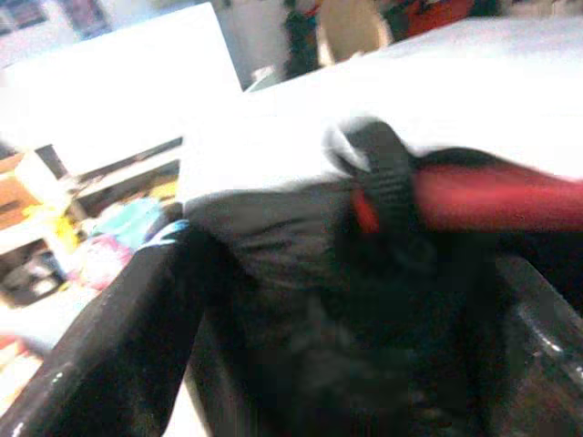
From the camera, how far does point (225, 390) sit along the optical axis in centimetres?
10.1

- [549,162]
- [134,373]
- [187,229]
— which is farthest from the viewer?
[549,162]

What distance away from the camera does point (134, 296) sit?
0.063 m

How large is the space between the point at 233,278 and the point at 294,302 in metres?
0.017

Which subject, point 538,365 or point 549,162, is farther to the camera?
point 549,162

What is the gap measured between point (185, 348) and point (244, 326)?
0.022 meters

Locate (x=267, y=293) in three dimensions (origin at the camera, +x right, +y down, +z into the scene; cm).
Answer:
(-0.6, 1.8, 9.0)

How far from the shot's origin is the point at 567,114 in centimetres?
36.2

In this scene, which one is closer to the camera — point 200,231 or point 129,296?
point 129,296

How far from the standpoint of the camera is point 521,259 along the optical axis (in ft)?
0.243

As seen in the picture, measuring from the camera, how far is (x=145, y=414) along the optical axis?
6.3 cm

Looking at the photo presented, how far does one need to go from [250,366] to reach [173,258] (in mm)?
41

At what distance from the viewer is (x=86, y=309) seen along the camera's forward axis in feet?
0.210

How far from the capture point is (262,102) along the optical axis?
0.788 meters

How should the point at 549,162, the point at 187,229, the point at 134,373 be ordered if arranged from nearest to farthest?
the point at 134,373 < the point at 187,229 < the point at 549,162

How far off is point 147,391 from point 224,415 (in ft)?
0.155

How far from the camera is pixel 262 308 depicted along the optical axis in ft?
0.301

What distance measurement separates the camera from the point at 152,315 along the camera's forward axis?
0.208 ft

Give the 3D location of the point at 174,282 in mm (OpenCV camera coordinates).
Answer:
(-23, 13, 72)

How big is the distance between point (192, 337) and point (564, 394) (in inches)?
2.68

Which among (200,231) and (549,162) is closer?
(200,231)

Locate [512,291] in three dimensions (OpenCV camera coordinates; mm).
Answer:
(41, 14, 69)
